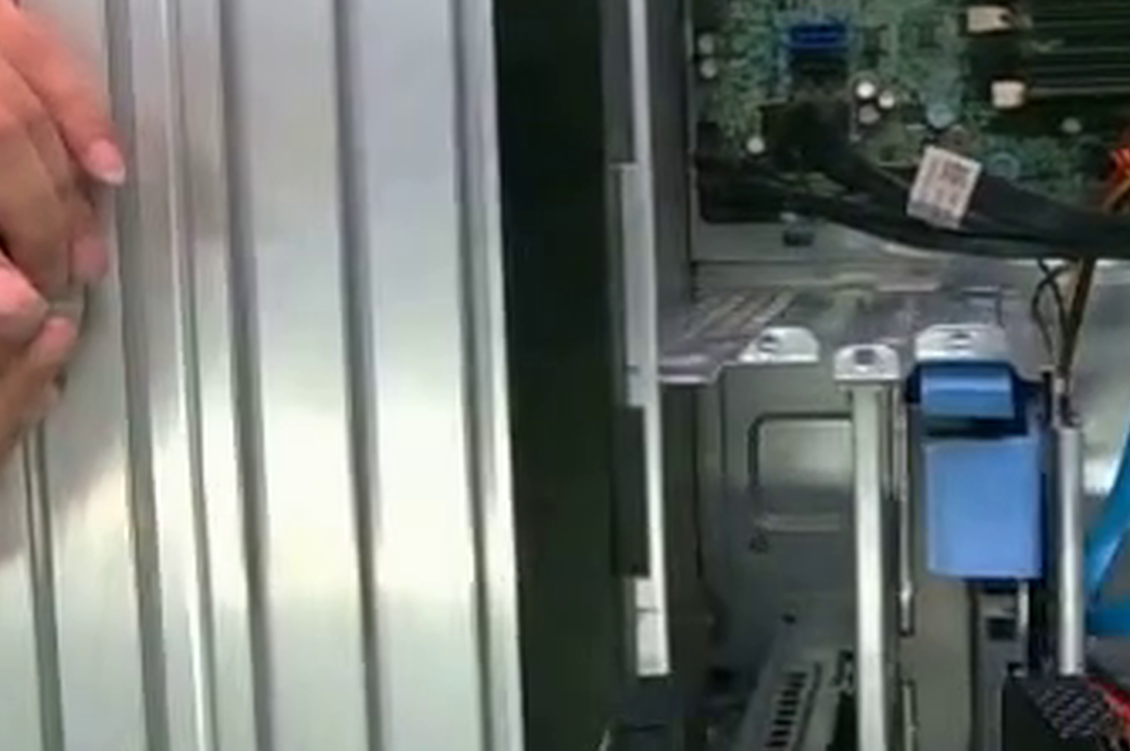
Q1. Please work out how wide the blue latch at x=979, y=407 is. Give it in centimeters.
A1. 2.3

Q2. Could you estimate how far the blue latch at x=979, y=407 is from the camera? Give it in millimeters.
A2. 244

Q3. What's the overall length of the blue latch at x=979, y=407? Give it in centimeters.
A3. 4.1

